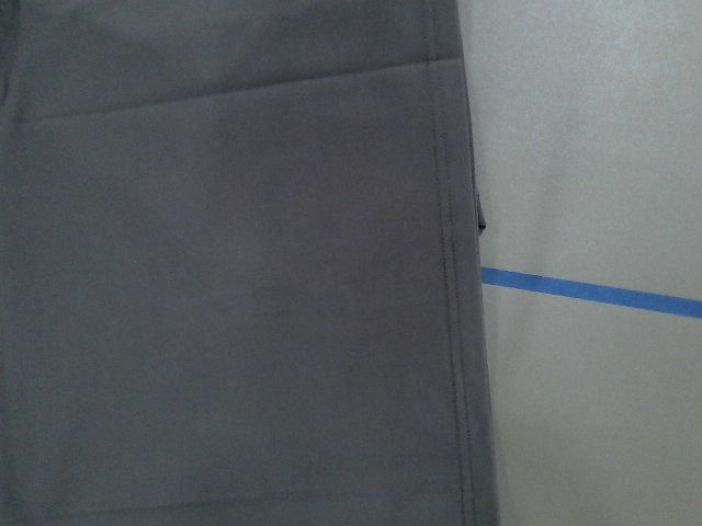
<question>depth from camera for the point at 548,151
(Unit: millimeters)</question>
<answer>302</answer>
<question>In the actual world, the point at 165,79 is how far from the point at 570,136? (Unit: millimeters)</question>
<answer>266</answer>
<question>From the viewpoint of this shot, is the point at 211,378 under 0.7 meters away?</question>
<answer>yes</answer>
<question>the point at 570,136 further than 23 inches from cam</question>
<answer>no</answer>
